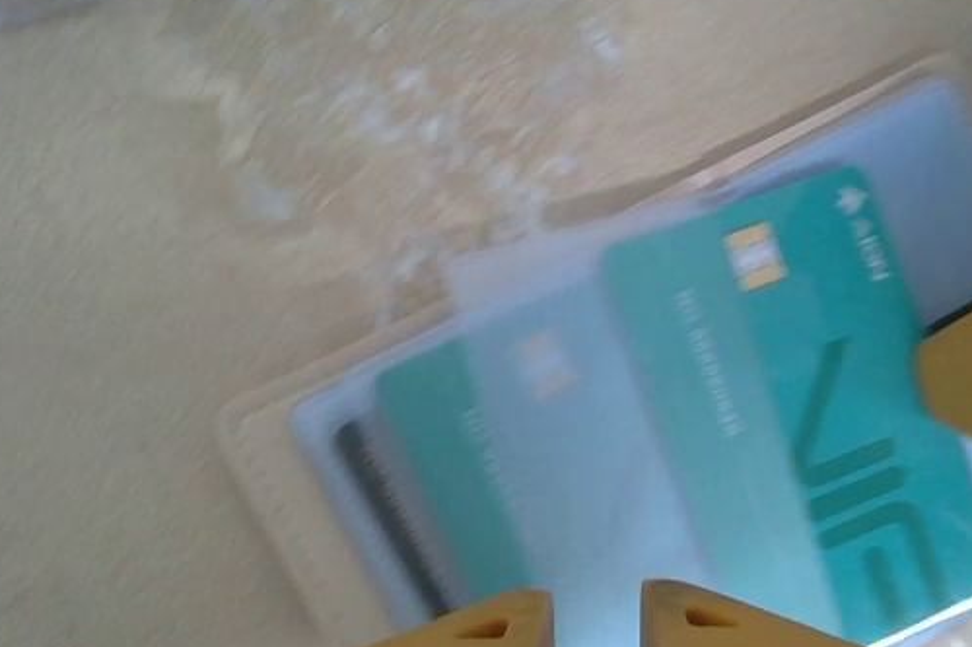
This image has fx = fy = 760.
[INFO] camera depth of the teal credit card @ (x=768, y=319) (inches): 5.5
